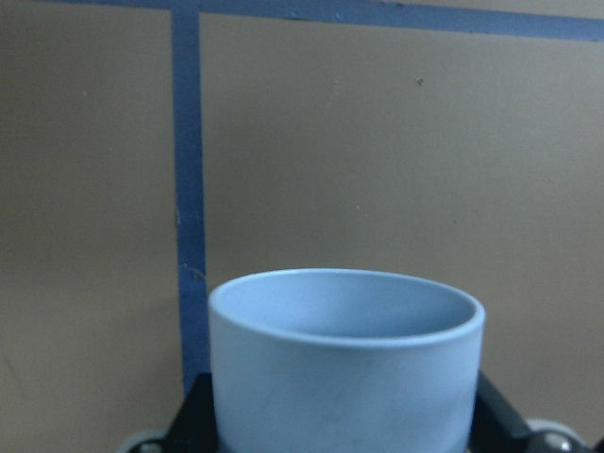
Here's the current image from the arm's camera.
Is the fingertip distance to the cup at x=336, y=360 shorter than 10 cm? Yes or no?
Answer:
yes
